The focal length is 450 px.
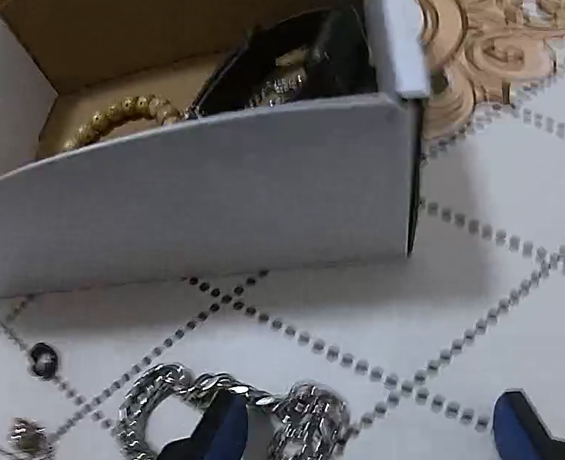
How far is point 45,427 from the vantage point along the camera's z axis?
139 millimetres

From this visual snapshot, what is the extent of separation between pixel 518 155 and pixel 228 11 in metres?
0.136

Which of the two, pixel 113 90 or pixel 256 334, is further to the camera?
pixel 113 90

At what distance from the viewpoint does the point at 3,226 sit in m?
0.116

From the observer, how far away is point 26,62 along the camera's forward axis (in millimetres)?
196

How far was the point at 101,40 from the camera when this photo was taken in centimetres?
19.7

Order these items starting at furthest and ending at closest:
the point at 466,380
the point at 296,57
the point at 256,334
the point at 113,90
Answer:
the point at 113,90 → the point at 296,57 → the point at 256,334 → the point at 466,380

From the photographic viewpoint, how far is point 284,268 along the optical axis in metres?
0.145

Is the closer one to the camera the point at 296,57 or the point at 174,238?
the point at 174,238

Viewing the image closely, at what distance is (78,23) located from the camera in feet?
0.611

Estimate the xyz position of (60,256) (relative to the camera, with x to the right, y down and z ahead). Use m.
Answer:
(-0.074, 0.007, 0.137)

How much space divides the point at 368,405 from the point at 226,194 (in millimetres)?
70

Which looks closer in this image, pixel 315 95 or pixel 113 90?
pixel 315 95

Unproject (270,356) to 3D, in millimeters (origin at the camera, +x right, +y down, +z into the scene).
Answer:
(-4, 38, 133)

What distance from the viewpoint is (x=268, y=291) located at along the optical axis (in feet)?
0.471

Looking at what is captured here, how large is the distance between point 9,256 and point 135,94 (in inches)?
4.05

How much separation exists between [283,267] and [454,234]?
0.183 feet

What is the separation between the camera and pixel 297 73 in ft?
0.601

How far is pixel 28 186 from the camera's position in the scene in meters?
0.100

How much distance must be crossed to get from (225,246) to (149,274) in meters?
0.035

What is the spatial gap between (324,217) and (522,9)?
168 millimetres

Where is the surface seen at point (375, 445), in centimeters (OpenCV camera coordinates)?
(2.4, 6.0, 11.4)

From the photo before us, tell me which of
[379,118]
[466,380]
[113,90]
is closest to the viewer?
[379,118]
